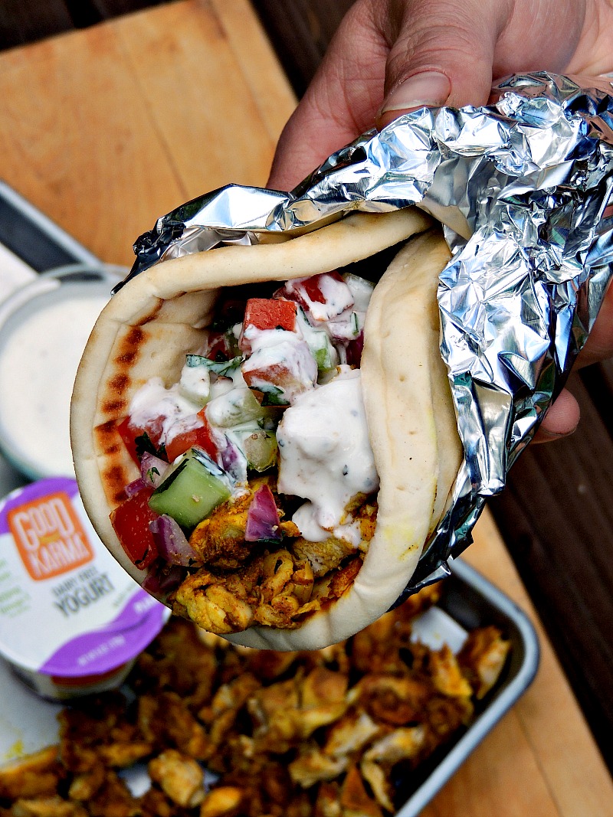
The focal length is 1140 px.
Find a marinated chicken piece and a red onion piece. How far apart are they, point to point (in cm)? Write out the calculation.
Marinated chicken piece: at (215, 601), depth ≈ 28.7 cm
Red onion piece: at (262, 517), depth ≈ 28.5 cm
Difference across the image ≈ 2.5 cm
Depth difference = 28.7 - 28.5 = 0.2 cm
Total distance = sqrt(difference across the image^2 + depth difference^2) = sqrt(2.5^2 + 0.2^2) = 2.5 cm
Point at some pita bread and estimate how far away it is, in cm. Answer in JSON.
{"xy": [385, 376], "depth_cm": 28.1}
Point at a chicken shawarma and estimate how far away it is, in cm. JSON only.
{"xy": [273, 428], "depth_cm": 29.8}
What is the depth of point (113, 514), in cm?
30.3
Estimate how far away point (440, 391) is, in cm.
28.8
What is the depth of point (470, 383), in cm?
27.9
